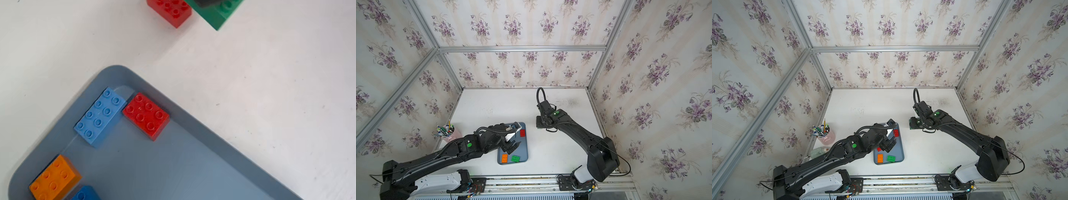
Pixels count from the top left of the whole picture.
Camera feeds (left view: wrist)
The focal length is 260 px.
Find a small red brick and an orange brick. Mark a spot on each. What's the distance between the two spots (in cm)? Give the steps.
Small red brick: pixel (146, 116), depth ≈ 31.0 cm
Orange brick: pixel (54, 181), depth ≈ 29.2 cm
Offset in the image plane ≈ 12.3 cm
Depth offset = 31.0 − 29.2 = 1.8 cm
Distance = √(offset in the image plane² + depth offset²) = √(12.3² + 1.8²) = 12.4 cm
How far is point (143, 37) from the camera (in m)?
0.376
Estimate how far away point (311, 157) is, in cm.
28.6
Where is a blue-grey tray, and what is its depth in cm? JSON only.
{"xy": [190, 176], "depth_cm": 29.6}
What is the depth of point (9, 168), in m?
0.330
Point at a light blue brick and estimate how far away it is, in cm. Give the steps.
Location: (99, 116)
Edge pixels: (83, 138), (120, 94)
Size in pixels = √((120 − 83)² + (138 − 94)²) = 57 px
Actual size ≈ 6.6 cm
Depth = focal length × actual size / size in pixels = 260 × 6.6 / 57 = 30.1 cm
